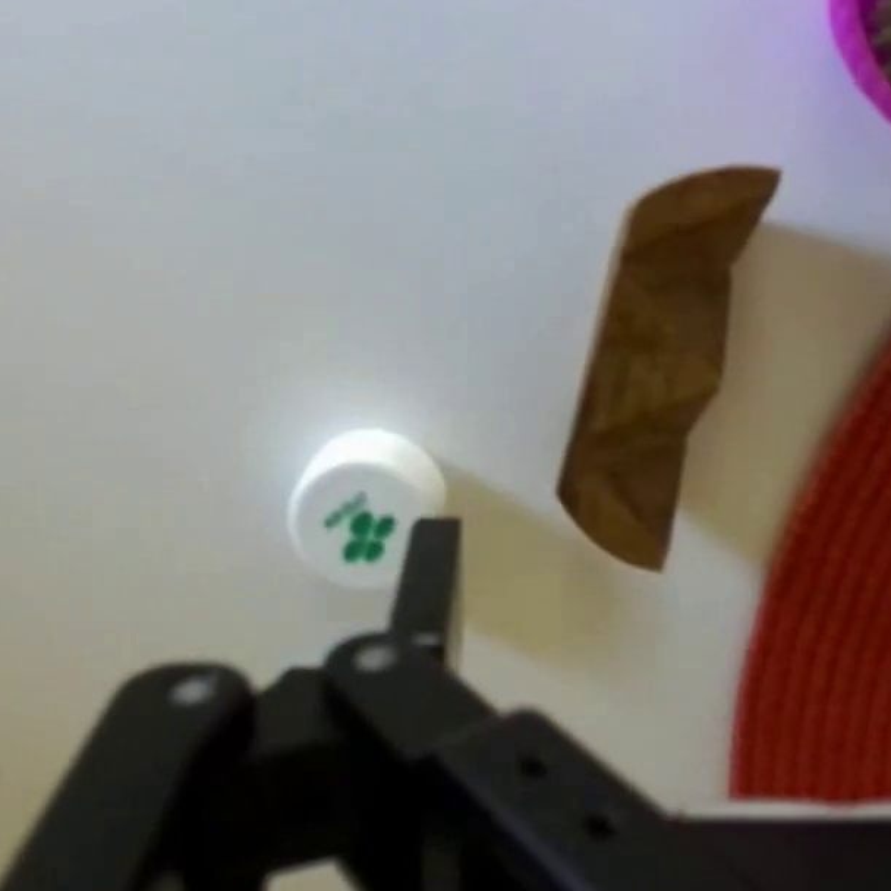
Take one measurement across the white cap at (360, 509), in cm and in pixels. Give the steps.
Physical size ≈ 3.1 cm
Edges: (321, 573), (404, 438)
Apparent size = sqrt((404 - 321)^2 + (573 - 438)^2) = 158 px
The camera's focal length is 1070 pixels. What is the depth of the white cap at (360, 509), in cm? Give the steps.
Distance = focal length * physical size / apparent size = 1070 * 3.1 / 158 = 21.0 cm
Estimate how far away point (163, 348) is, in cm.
21.5
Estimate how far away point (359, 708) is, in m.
0.110
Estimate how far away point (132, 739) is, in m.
0.103
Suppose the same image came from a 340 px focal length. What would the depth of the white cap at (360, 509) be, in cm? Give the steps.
Distance = focal length * physical size / apparent size = 340 * 3.1 / 158 = 6.7 cm
